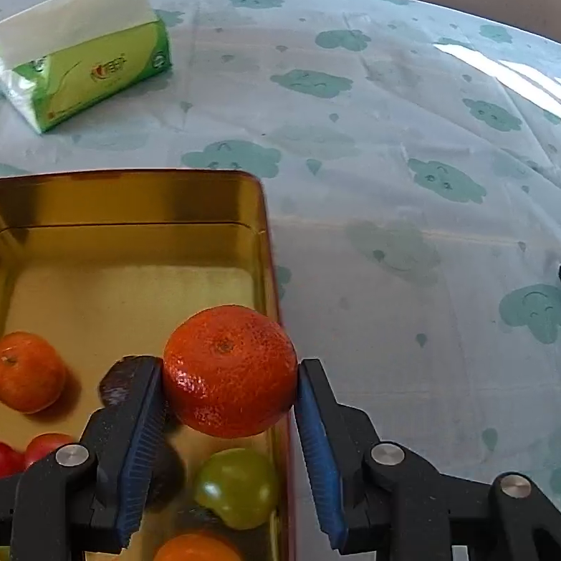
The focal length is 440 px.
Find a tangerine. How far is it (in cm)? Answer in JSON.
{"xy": [227, 361], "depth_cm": 10.9}
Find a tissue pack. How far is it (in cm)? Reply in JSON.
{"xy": [84, 44], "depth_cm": 29.7}
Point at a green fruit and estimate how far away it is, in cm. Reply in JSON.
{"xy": [235, 484], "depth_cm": 16.4}
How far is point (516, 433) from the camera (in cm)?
20.4
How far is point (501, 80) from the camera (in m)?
0.405
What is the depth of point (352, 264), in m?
0.263
